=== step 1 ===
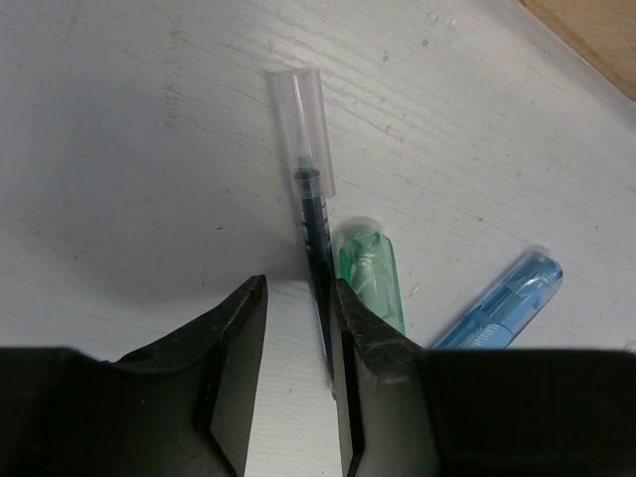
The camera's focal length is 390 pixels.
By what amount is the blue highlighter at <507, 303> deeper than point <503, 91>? 33 mm
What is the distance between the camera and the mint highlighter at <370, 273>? 153 mm
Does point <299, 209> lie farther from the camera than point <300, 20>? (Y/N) Y
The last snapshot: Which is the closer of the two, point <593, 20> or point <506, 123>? point <593, 20>
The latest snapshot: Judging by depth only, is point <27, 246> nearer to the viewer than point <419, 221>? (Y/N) Y
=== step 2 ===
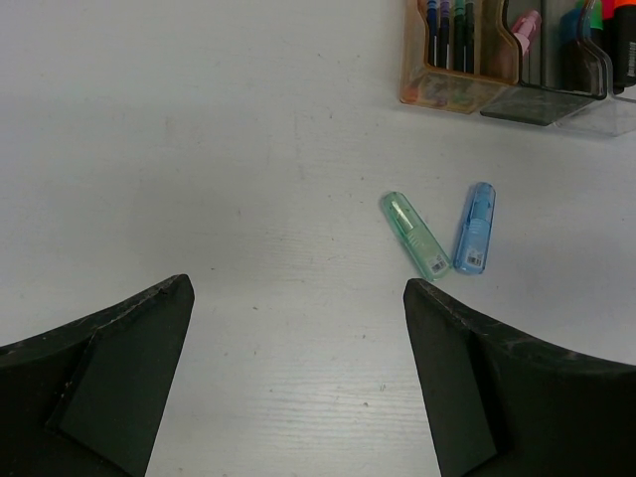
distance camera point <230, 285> 320 mm
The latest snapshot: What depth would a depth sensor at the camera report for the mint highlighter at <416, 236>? 335 mm
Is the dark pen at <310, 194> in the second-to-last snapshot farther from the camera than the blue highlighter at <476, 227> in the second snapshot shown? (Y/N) N
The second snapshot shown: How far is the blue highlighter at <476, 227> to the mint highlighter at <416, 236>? 57 mm
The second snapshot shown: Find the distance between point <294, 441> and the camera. 312 mm
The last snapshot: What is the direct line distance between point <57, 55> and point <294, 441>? 376 mm
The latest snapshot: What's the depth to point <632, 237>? 380 mm
